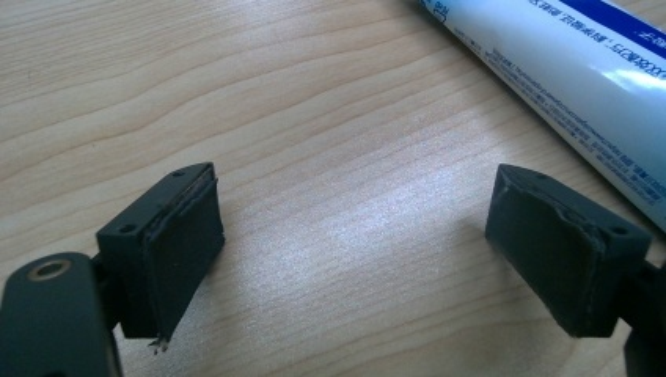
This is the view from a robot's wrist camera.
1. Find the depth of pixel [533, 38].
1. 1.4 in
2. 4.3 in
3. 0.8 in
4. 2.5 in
2. 4.3 in
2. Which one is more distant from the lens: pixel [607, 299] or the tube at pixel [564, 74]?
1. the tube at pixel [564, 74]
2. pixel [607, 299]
1. the tube at pixel [564, 74]
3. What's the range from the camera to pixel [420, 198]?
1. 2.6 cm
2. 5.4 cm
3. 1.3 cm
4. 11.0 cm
4. 11.0 cm
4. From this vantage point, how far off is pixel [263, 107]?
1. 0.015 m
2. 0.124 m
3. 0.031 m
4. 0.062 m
2. 0.124 m
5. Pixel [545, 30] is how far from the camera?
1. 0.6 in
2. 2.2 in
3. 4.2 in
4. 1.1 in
3. 4.2 in
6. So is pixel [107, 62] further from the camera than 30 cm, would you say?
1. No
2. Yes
1. No
